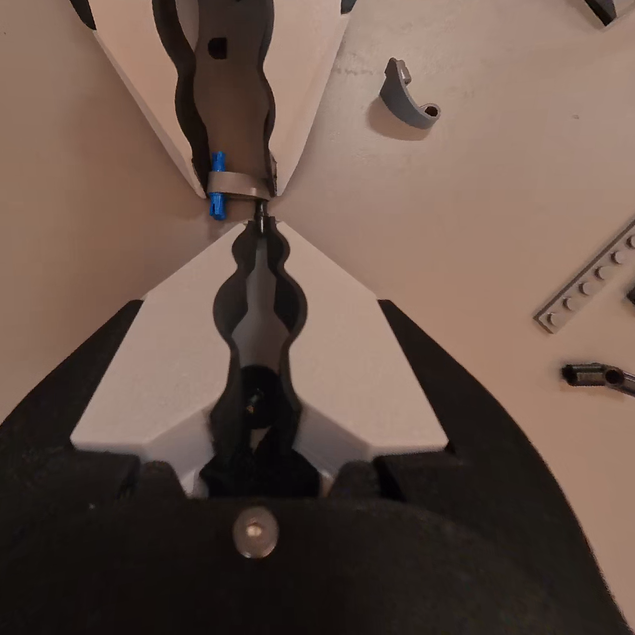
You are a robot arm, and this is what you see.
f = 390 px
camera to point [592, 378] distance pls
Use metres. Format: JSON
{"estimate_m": 0.157}
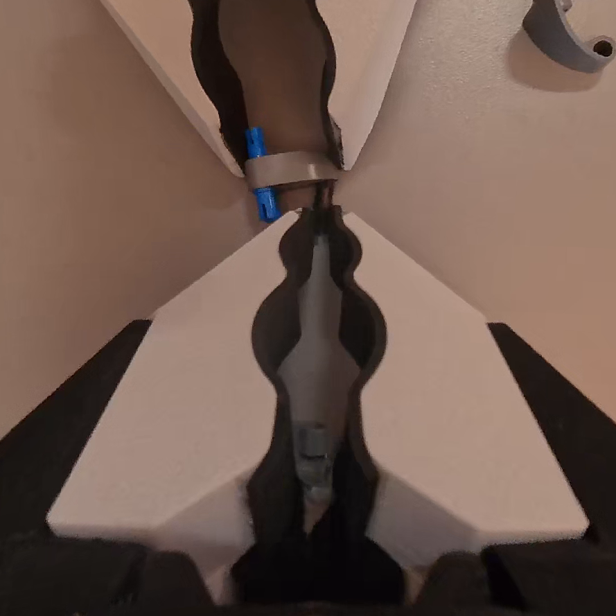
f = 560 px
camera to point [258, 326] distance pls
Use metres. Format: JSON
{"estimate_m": 0.095}
